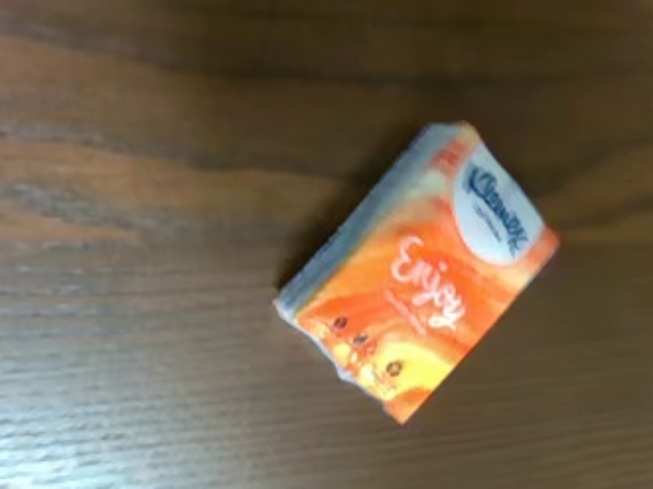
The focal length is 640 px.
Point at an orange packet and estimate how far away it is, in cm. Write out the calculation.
Pixel: (409, 284)
Opposite edges: (335, 366), (506, 174)
Size in the image = sqrt((506 - 335)^2 + (366 - 174)^2) = 257 px
Real size: about 7.3 cm
Depth = focal length * real size / size in the image = 640 * 7.3 / 257 = 18.2 cm
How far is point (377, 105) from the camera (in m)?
0.20
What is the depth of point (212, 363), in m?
0.19
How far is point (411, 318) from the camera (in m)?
0.18
